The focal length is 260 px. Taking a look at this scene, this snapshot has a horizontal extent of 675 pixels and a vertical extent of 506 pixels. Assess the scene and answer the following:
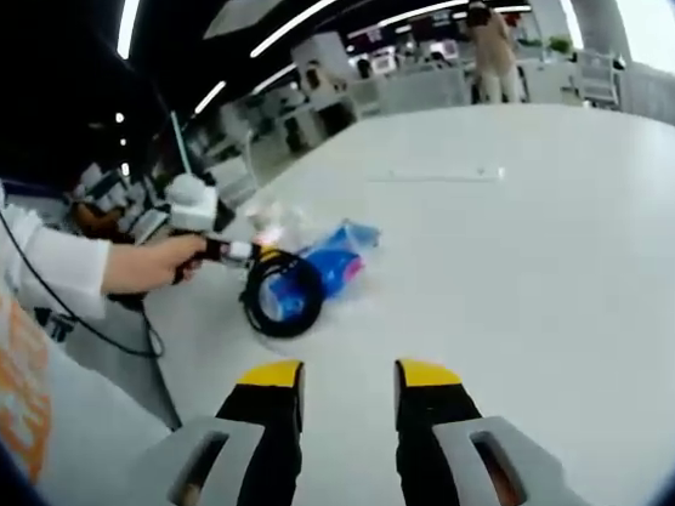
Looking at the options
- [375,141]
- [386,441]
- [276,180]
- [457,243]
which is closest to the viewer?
[386,441]

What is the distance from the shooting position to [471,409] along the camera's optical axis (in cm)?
6.4

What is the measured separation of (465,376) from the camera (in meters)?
0.184

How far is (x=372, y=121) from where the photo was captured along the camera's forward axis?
1038 millimetres

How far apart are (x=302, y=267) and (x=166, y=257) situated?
0.180 meters

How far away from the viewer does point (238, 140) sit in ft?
14.540

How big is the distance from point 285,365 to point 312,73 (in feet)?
12.181

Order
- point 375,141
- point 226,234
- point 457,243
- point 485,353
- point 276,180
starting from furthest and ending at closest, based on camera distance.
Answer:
point 276,180
point 375,141
point 226,234
point 457,243
point 485,353

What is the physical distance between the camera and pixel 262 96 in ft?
13.394

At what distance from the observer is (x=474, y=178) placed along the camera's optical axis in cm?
39.8

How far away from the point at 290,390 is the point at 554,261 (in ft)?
0.972

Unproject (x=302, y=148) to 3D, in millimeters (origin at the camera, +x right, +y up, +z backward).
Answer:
(-657, 1958, -4534)

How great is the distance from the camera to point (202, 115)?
158.38 inches

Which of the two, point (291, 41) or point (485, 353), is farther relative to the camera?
point (291, 41)

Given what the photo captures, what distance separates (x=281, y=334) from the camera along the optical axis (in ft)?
0.975

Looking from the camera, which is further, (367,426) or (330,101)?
(330,101)

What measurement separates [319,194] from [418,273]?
37.2 centimetres

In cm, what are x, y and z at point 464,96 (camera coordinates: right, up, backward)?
(52.3, 64.6, -82.6)

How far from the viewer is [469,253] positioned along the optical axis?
0.937ft

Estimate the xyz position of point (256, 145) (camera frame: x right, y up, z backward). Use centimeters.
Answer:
(-155.6, 205.7, -445.4)

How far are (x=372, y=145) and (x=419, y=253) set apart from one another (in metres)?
0.553

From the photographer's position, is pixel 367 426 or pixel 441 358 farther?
pixel 441 358

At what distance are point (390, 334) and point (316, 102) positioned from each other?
3.544 metres
